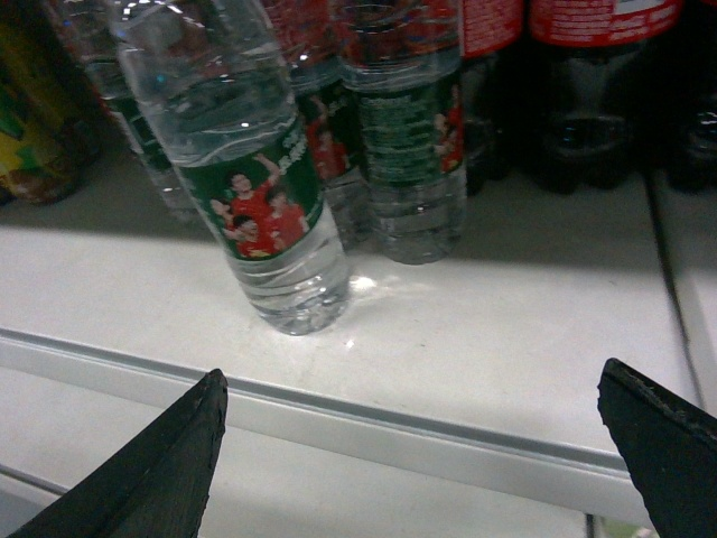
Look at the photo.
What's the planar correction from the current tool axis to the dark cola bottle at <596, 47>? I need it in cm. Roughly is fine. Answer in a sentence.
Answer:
In the gripper's frame, pointing the fingers straight at the dark cola bottle at <596, 47> calls for a shift of 11 cm right and 6 cm up.
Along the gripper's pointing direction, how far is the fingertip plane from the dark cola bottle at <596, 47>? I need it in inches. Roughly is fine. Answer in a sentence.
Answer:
The forward distance from the fingertips along the gripper's axis to the dark cola bottle at <596, 47> is 8 in.
